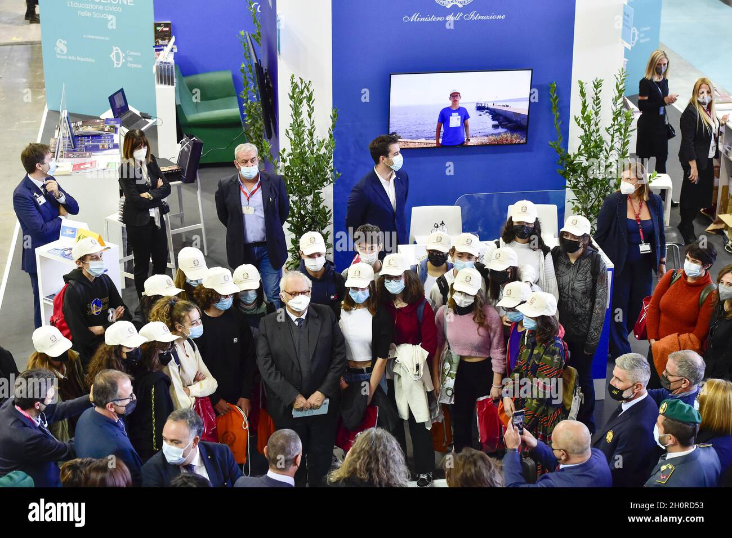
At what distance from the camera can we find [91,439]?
15.1ft

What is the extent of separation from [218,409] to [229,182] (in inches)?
81.7

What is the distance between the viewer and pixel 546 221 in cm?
743

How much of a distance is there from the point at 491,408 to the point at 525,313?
0.74 metres

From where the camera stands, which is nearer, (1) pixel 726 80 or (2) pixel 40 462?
(2) pixel 40 462

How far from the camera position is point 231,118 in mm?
11039

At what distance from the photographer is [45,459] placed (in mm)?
4668

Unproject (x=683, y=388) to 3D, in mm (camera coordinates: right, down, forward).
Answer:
(1703, 643, 4957)

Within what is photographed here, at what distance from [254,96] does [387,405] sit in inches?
205

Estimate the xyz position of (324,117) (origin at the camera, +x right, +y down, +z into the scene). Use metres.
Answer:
(-0.35, -1.29, 7.88)

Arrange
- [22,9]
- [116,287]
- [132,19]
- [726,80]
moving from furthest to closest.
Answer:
[22,9]
[726,80]
[132,19]
[116,287]

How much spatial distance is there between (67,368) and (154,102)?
7486 millimetres

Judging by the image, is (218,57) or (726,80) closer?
(218,57)

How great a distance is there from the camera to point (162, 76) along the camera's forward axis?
1066 cm

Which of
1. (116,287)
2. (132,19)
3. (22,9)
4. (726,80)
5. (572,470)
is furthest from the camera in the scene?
(22,9)

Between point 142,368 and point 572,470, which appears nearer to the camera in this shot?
point 572,470

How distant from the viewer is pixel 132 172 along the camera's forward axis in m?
7.39

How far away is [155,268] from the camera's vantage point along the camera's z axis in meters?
7.78

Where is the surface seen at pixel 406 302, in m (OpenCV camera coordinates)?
(0.25, 0.21, 5.64)

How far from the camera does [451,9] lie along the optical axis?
7742 mm

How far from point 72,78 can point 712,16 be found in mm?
11427

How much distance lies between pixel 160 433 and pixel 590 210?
13.7ft

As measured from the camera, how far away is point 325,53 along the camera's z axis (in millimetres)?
7707
